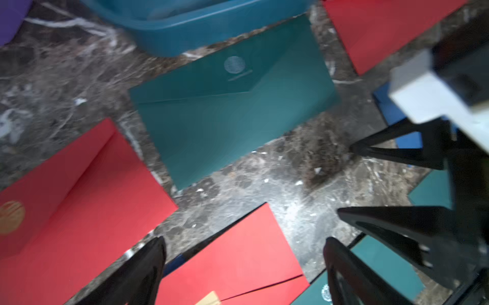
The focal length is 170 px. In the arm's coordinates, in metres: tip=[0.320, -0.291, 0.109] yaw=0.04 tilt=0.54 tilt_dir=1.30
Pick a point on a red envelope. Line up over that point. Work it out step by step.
Red envelope: at (92, 199)
Spot straight below the gripper: (224, 200)
Offset right in the picture ≈ -0.128 m
Offset up in the picture ≈ 0.007 m
Picture right, in the arm's axes = (cos(yaw), sin(yaw)) = (cos(0.04), sin(0.04)) = (0.999, 0.040)
Picture up, in the arm's axes = (-sin(yaw), cos(yaw)) = (-0.040, 0.999)
Move = offset right × picture right + offset up × picture up = -0.128 × (0.999, 0.040) + 0.007 × (-0.040, 0.999) = (-0.128, 0.002) m
Target = tip + move = (0.320, -0.291) + (-0.128, 0.002) = (0.192, -0.289) m
Length of the move = √((-0.128)² + 0.002²) = 0.128 m
Lined up to begin with (within 0.02 m)? 0.128 ≥ 0.02, so no
